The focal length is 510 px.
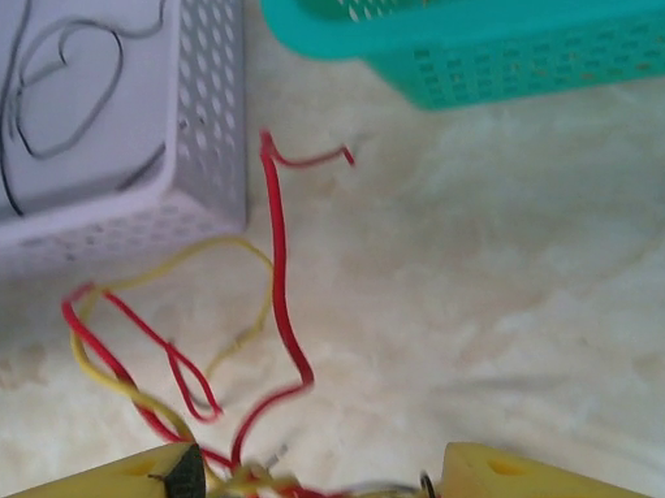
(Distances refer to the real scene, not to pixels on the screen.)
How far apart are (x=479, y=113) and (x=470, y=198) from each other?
45mm

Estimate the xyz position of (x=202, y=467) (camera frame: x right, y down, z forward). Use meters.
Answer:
(-0.024, 0.040, 0.092)

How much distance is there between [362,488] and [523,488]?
0.563 feet

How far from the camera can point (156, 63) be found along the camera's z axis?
34.1cm

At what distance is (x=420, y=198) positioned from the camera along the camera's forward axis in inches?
10.13

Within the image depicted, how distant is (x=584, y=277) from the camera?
0.731 feet

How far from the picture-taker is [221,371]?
0.264m

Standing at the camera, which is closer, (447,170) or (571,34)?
(571,34)

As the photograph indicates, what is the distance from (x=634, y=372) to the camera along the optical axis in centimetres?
20.6

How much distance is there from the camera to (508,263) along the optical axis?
0.235 meters

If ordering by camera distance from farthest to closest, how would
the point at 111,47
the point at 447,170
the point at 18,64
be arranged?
1. the point at 18,64
2. the point at 111,47
3. the point at 447,170

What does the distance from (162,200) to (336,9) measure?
0.105 m

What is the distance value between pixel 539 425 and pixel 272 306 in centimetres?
13.6

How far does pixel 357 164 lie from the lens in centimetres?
27.4

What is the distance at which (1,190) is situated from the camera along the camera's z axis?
1.173 ft

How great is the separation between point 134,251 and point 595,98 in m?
0.253

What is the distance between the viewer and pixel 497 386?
0.724 feet

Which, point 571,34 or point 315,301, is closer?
point 571,34

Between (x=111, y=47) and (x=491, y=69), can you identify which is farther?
(x=111, y=47)

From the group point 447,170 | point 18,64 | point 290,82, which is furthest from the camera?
point 18,64

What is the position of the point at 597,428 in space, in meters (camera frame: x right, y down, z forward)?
(0.107, 0.072, 0.204)

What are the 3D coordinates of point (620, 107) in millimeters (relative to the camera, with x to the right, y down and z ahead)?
(132, -65, 239)

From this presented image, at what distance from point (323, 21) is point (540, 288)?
0.470 ft
